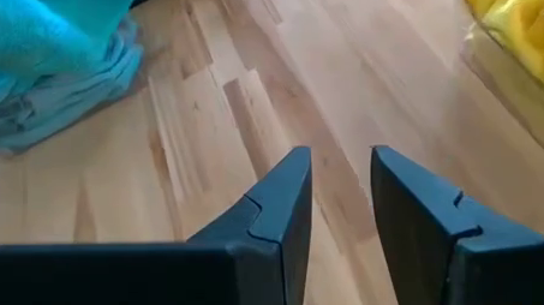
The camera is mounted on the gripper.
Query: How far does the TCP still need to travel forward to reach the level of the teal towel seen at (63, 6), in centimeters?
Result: 33.5 cm
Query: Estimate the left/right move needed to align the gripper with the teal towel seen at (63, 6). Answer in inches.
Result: 11.1 in left
